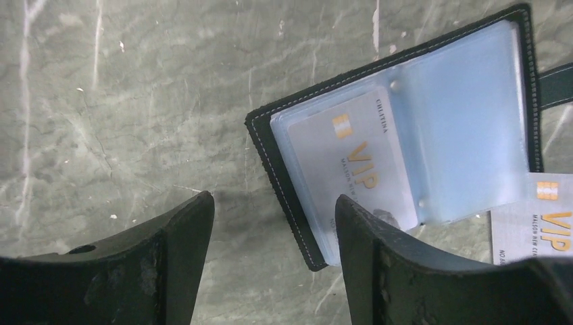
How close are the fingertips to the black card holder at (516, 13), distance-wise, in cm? The black card holder at (516, 13) is 15.8 cm away.
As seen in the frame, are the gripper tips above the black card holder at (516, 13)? No.
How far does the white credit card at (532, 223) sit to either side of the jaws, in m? Roughly 0.157 m to the right for the white credit card at (532, 223).
